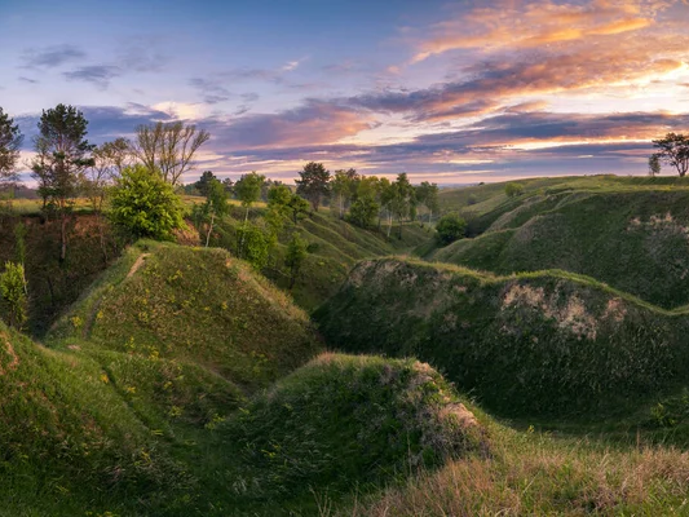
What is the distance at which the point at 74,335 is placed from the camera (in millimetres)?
27895

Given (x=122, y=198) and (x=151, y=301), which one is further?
(x=122, y=198)

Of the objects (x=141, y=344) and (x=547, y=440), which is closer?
(x=547, y=440)

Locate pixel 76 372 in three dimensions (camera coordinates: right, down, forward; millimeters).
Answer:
(-12033, 5158, 18037)

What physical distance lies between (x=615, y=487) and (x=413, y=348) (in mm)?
27612

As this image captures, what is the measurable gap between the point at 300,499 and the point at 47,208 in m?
70.7

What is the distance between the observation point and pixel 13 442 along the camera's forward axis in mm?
12753

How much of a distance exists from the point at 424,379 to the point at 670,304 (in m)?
40.2

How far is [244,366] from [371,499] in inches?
1004

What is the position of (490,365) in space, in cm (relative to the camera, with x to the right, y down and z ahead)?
(1054, 770, 2883)

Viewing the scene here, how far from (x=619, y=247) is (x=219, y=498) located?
56.6 m

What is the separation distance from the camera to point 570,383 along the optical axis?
25326 mm

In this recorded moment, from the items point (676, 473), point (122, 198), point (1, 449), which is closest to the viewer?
point (676, 473)

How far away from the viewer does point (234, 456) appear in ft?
54.7

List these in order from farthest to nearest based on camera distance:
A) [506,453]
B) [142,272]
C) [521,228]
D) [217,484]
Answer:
[521,228] → [142,272] → [217,484] → [506,453]

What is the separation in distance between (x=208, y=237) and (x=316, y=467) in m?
67.9

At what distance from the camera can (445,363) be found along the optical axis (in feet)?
102

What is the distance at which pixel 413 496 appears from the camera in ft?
23.2

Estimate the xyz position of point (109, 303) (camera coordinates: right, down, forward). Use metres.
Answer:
(-19.14, 3.65, 32.63)

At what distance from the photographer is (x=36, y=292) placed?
55.5m

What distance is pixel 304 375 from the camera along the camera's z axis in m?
20.9

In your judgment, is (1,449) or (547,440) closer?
(1,449)

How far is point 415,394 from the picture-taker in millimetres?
15218
